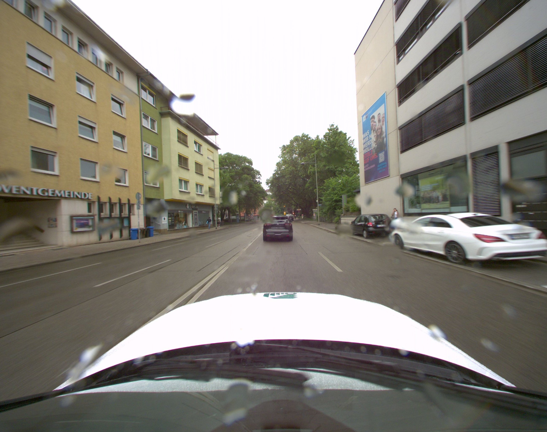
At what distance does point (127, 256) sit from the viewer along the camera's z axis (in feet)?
31.1

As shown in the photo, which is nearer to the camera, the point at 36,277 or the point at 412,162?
the point at 36,277

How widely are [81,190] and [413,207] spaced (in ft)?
78.2

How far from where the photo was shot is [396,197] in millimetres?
15742

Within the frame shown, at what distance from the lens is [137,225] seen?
1861 centimetres

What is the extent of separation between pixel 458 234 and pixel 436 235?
74 centimetres

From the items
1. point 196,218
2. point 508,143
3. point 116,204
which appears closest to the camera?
point 508,143

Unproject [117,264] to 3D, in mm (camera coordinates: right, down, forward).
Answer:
(-5932, 1806, 7569)

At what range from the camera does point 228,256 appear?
7574 mm

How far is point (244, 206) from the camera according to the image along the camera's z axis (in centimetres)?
6714

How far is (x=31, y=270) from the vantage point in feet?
24.7

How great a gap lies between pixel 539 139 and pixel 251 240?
1301cm

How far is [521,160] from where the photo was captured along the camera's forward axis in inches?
321

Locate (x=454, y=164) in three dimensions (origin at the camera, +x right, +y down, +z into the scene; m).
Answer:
(9.81, -2.75, 11.37)

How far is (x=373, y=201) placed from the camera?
19234mm

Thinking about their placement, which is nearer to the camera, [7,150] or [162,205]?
[7,150]

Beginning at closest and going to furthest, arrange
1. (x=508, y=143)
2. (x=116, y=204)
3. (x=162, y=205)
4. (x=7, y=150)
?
(x=508, y=143) < (x=7, y=150) < (x=116, y=204) < (x=162, y=205)

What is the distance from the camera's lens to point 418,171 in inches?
524

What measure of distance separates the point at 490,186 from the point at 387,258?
23.7 feet

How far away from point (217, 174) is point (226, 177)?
12003 millimetres

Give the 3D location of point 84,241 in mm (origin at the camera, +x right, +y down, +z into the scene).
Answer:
(-13355, 1809, 14144)

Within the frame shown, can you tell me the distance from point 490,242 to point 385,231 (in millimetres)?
6851

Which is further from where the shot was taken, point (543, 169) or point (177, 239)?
point (177, 239)
